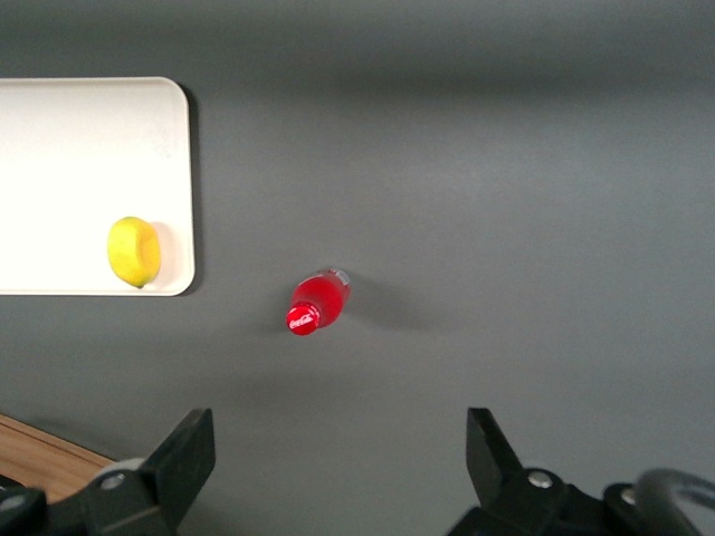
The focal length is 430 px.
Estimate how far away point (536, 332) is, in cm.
53.8
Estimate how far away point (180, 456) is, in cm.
11.8
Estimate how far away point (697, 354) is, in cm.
53.6
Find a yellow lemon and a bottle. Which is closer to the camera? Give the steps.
Yellow lemon: pixel (132, 242), depth ≈ 49.1 cm
Bottle: pixel (318, 298), depth ≈ 41.1 cm
Comparison: 41.1 < 49.1
Closer: bottle
